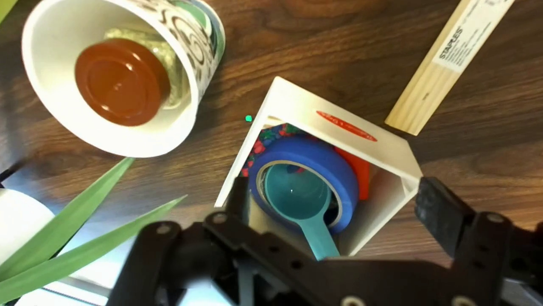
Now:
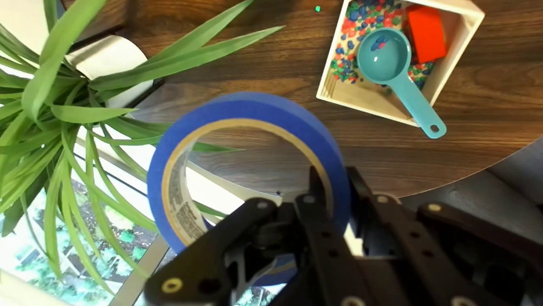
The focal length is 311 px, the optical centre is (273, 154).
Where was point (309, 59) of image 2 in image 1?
hidden
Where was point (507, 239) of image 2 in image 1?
on the gripper
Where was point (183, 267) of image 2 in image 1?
on the gripper
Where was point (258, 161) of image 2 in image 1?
hidden
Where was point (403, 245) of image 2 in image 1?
on the gripper
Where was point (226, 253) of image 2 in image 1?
on the gripper
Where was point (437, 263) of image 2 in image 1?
on the gripper
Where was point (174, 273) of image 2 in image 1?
on the gripper
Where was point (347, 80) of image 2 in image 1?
hidden
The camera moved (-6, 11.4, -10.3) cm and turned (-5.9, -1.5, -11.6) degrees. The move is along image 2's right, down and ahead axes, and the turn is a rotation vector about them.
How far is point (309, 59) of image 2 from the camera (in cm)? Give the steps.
Match in image 1: hidden, so can't triangulate
Depth ≈ 42.4 cm
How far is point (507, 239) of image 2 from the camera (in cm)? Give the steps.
Match in image 1: it moves with the camera, so can't triangulate
Depth ≈ 10.3 cm
